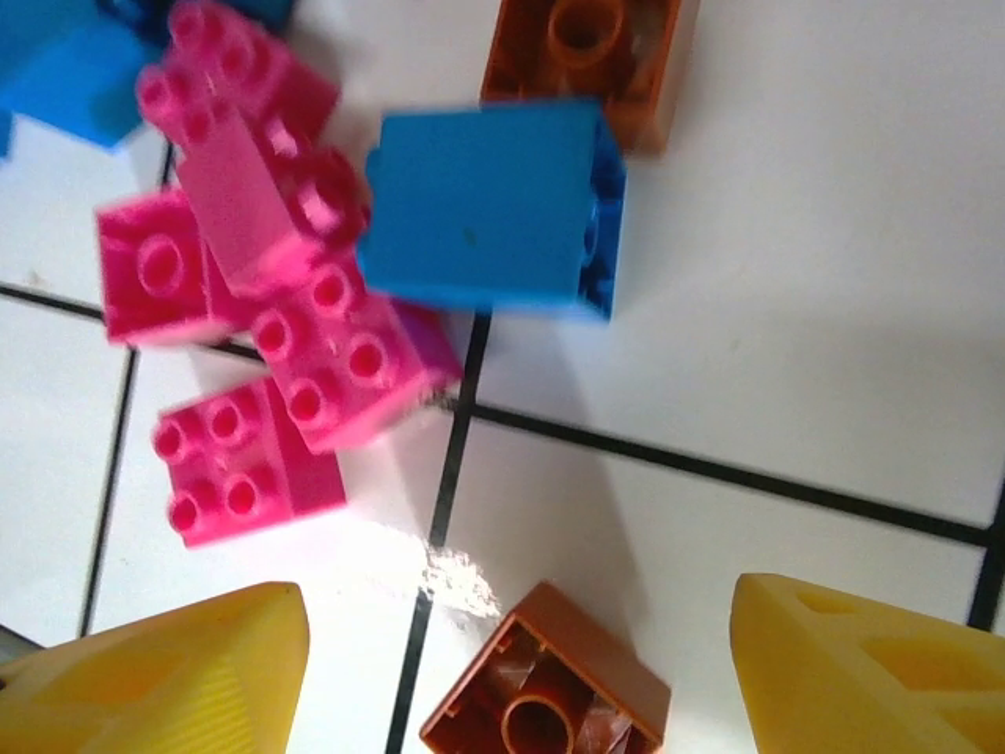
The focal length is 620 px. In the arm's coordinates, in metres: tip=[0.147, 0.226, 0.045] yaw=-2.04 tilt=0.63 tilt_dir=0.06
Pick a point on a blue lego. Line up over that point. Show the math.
Blue lego: pixel (500, 197)
Spot straight below the gripper: (574, 562)
Error right in the image ≈ -0.003 m
Error up in the image ≈ 0.065 m
Image right, in the arm's axes = (cos(yaw), sin(yaw)) = (cos(-2.04), sin(-2.04)) = (-0.452, -0.892)
Image up, in the arm's axes = (-sin(yaw), cos(yaw)) = (0.892, -0.452)
Move = error right * image right + error up * image up = -0.003 * (-0.452, -0.892) + 0.065 * (0.892, -0.452) = (0.059, -0.027) m
Goal = tip + move = (0.147, 0.226) + (0.059, -0.027) = (0.206, 0.199) m
Distance to move = sqrt(0.059^2 + (-0.027)^2) = 0.065 m
Lined up already (within 0.02 m)? 0.065 >= 0.02, so no
